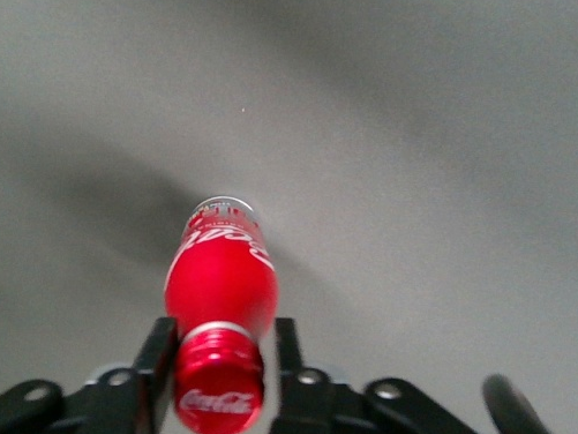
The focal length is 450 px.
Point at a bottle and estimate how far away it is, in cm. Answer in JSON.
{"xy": [222, 279], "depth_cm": 16.5}
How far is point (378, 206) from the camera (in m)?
0.296
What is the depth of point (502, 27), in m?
0.279
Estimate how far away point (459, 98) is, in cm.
28.6
